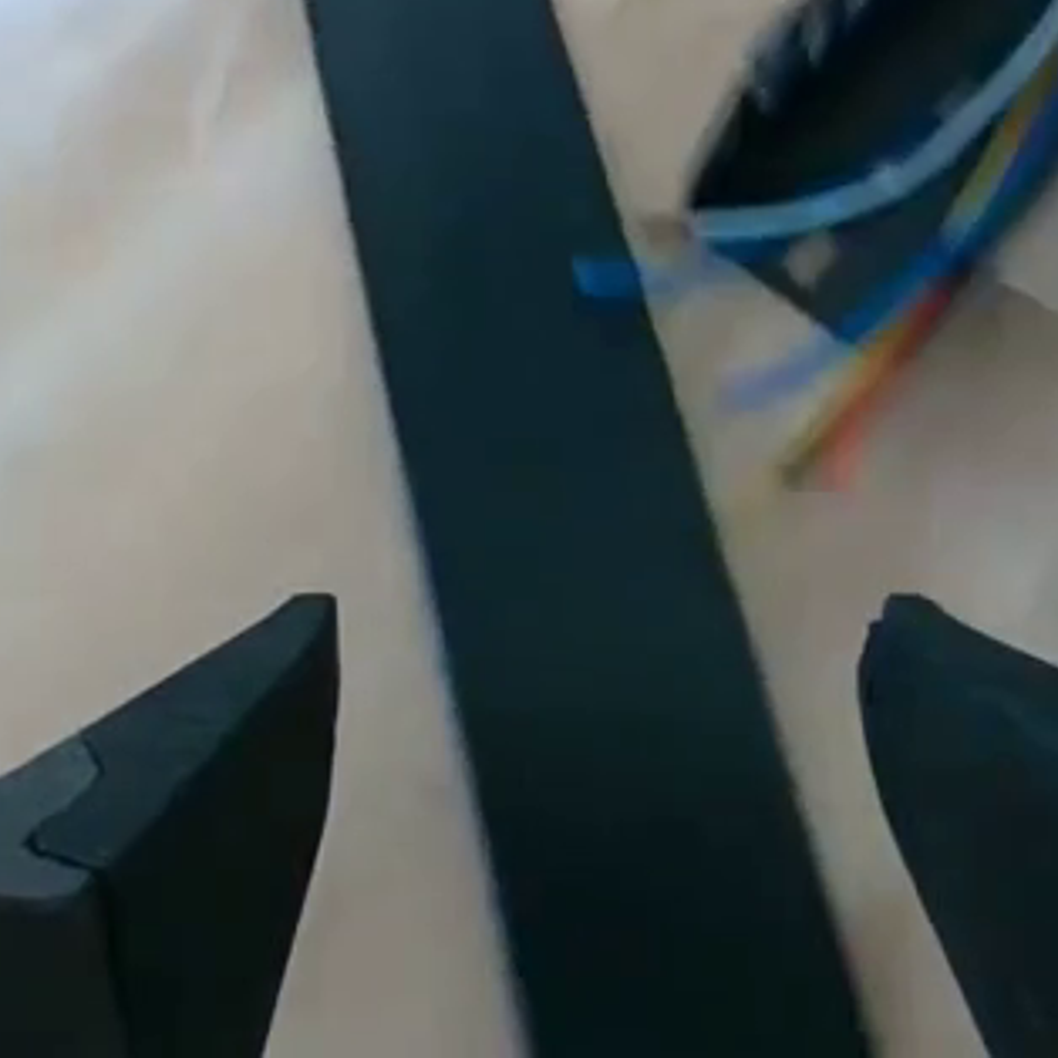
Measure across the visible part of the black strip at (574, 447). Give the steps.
Real size: about 4.9 cm
Opposite edges: (413, 488), (678, 422)
Size in the image = sqrt((678 - 413)^2 + (488 - 422)^2) = 273 px
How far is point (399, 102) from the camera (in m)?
0.23
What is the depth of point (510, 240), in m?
0.21
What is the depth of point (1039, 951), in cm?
7.6
